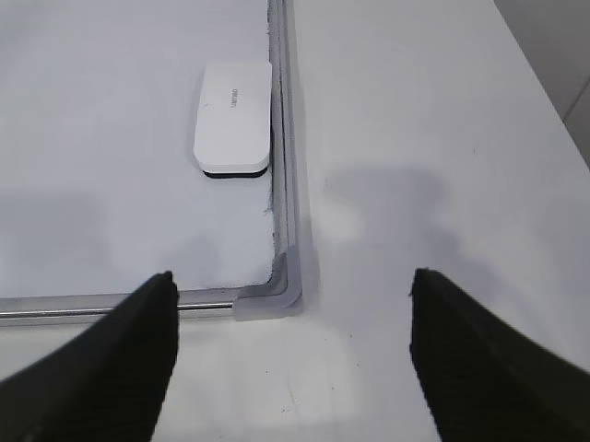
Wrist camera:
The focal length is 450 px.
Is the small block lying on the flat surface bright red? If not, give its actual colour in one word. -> White
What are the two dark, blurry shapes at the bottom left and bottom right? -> Gripper fingers
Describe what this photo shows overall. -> A small rectangular block with rounded corners lies on a flat, smooth surface near a raised metallic edge. The edge turns a corner below the block, and the area to its right is mostly empty. Two dark, blurry shapes come into view along the bottom.
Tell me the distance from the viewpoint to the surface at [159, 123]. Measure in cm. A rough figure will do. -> 41 centimetres, roughly.
